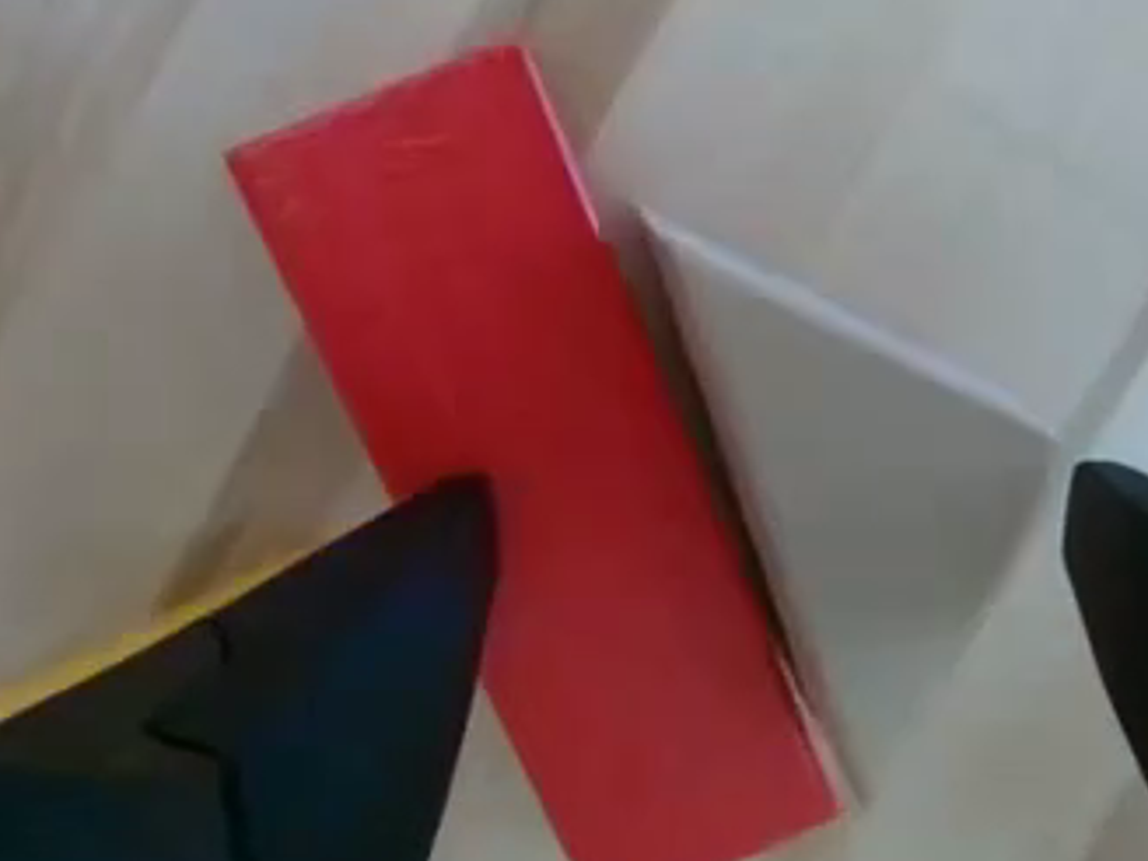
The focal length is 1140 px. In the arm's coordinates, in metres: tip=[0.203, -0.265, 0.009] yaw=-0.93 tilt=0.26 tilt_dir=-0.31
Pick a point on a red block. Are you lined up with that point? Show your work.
Red block: pixel (418, 194)
Spot straight below the gripper: (770, 520)
Error right in the image ≈ -0.032 m
Error up in the image ≈ 0.032 m
Image right, in the arm's axes = (cos(yaw), sin(yaw)) = (cos(-0.93), sin(-0.93)) = (0.598, -0.802)
Image up, in the arm's axes = (-sin(yaw), cos(yaw)) = (0.802, 0.598)
Move = error right × image right + error up × image up = -0.032 × (0.598, -0.802) + 0.032 × (0.802, 0.598) = (0.007, 0.045) m
Goal = tip + move = (0.203, -0.265) + (0.007, 0.045) = (0.210, -0.220) m
Distance to move = √(0.007² + 0.045²) = 0.046 m
Lined up (within 0.02 m)? 0.046 ≥ 0.02, so no
